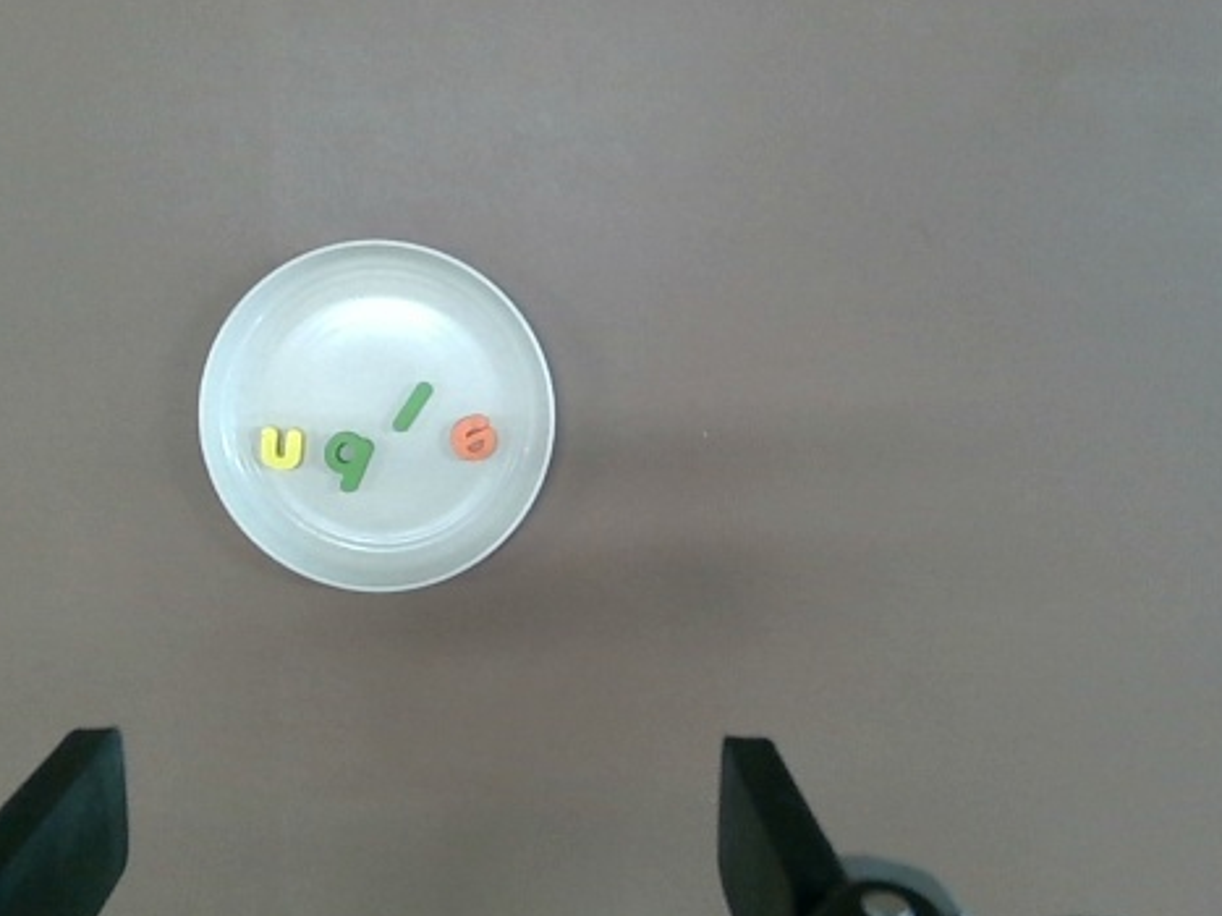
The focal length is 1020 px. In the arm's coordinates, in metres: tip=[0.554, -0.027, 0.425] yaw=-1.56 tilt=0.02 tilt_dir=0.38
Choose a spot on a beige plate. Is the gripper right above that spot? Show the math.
Beige plate: pixel (372, 304)
Going straight down, the gripper lands at: (478, 421)
Error right in the picture ~ -0.059 m
Error up in the picture ~ 0.068 m
Picture right, in the arm's axes = (cos(yaw), sin(yaw)) = (cos(-1.56), sin(-1.56)) = (0.011, -1.000)
Picture up, in the arm's axes = (-sin(yaw), cos(yaw)) = (1.000, 0.011)
Move = error right * picture right + error up * picture up = -0.059 * (0.011, -1.000) + 0.068 * (1.000, 0.011) = (0.067, 0.060) m
Goal = tip + move = (0.554, -0.027) + (0.067, 0.060) = (0.621, 0.033) m
Distance to move = sqrt(0.067**2 + 0.060**2) = 0.090 m
Lined up (within 0.02 m)? 0.090 >= 0.02, so no
